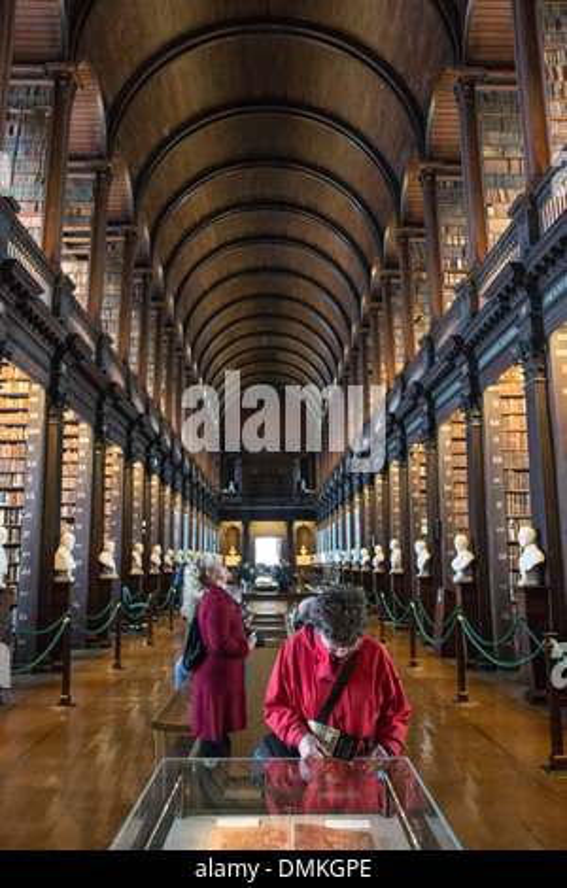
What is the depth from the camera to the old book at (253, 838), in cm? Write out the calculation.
Edge pixels: (209, 837), (289, 837)
Physical span parallel to the image plane ≈ 21.2 cm
Apparent span = 289 - 209 = 80 px
Focal length ≈ 660 px
Distance from the camera = focal length · physical span / apparent span = 660 · 21.2 / 80 = 174.9 cm
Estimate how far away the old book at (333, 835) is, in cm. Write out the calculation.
Edge pixels: (291, 836), (372, 838)
Physical span parallel to the image plane ≈ 21.1 cm
Apparent span = √((372 - 291)² + (838 - 836)²) = 81 px
Distance from the camera = focal length · physical span / apparent span = 660 · 21.1 / 81 = 171.9 cm
